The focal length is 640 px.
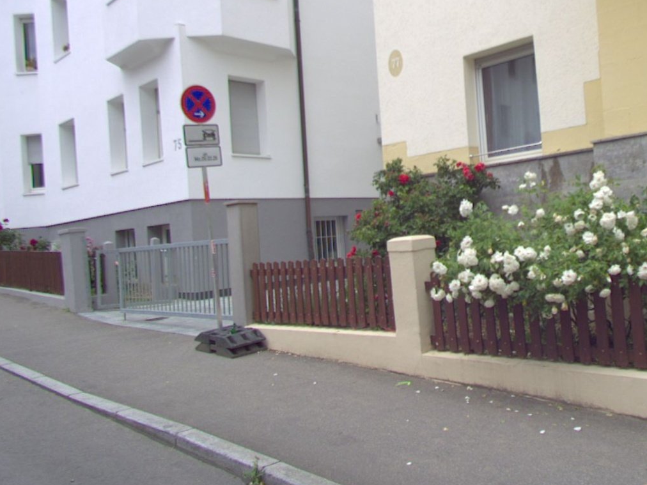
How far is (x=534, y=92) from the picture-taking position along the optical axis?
7.73m

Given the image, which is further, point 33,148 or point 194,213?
point 33,148

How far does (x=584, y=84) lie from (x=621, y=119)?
938mm

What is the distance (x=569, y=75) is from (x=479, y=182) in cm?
161

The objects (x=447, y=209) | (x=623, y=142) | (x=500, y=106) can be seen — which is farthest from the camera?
(x=500, y=106)

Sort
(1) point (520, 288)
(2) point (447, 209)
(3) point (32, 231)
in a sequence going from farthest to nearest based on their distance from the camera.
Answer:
(3) point (32, 231)
(2) point (447, 209)
(1) point (520, 288)

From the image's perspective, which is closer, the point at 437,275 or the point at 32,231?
the point at 437,275

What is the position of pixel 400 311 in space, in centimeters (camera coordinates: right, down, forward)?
(98, 85, 801)

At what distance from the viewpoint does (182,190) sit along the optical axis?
41.2 feet

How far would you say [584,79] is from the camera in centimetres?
669

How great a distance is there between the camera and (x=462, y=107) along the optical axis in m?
8.07

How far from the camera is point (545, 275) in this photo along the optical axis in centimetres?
413

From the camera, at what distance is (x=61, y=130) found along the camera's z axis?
57.5 feet

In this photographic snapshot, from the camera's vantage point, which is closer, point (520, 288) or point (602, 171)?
point (520, 288)

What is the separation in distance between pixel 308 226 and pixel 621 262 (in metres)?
10.3

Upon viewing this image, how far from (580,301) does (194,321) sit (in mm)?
6666

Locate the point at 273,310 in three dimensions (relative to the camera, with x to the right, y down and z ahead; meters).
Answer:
(-0.52, 0.73, 7.34)

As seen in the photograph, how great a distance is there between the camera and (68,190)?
1710cm

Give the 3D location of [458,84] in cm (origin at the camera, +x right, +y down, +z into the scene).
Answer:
(176, -201, 809)

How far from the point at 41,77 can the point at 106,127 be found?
4.41m

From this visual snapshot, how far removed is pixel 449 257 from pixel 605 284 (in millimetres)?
1652

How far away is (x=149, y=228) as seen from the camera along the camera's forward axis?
14019 millimetres

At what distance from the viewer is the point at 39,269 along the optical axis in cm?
1336
